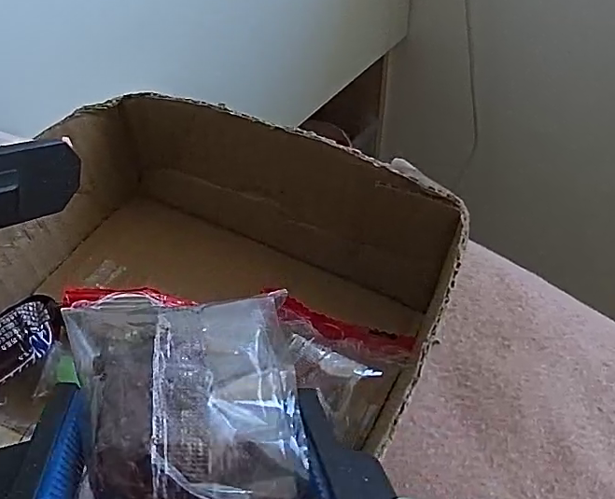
**Question:** Nearer to camera: the point at (x=353, y=418), or the point at (x=591, y=266)?
**Answer:** The point at (x=353, y=418).

**Question:** Distance from the point at (x=317, y=361) to the point at (x=591, y=266)?
**Answer:** 61.5 centimetres.

**Question:** How much further from the camera does the point at (x=531, y=161) appear to be than the point at (x=317, y=361)?
**Answer:** 47.4 centimetres.

